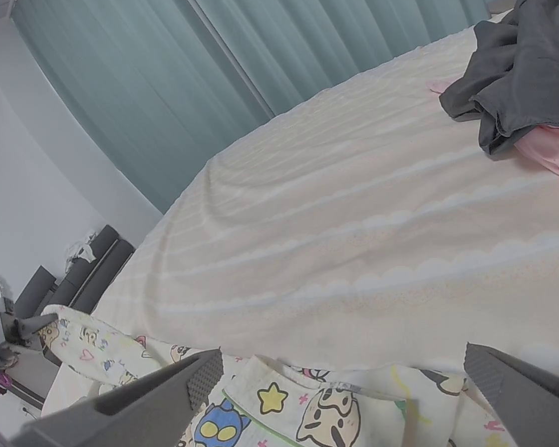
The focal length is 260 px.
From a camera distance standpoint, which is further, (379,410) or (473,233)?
(473,233)

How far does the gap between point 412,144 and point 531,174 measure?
17.2cm

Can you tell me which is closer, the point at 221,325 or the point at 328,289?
the point at 328,289

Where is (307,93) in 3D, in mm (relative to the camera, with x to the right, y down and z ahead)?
(139, -743, 1383)

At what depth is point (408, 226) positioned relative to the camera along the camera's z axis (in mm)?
221

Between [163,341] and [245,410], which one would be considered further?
[163,341]

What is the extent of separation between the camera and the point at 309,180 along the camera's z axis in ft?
1.414

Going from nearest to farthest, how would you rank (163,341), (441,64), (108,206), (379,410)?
(379,410), (163,341), (441,64), (108,206)

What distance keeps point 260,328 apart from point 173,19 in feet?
5.787

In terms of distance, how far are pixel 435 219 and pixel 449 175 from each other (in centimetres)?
6.5

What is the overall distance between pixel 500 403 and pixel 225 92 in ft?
5.759

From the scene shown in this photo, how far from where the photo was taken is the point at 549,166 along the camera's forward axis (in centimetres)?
14.3

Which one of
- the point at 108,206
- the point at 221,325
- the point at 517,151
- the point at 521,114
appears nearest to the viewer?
the point at 521,114

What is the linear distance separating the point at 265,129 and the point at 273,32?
604mm

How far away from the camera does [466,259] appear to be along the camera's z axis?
0.157 metres

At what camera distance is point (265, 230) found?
0.398 m

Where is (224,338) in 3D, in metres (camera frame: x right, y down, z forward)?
(-0.064, 0.126, 0.275)

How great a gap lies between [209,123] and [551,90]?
6.040 feet

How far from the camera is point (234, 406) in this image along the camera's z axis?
0.168m

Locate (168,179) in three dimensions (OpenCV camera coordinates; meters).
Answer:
(-0.982, -0.375, 2.234)

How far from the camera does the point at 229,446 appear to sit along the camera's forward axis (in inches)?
5.70

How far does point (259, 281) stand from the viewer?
314mm

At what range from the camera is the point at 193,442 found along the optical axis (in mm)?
162
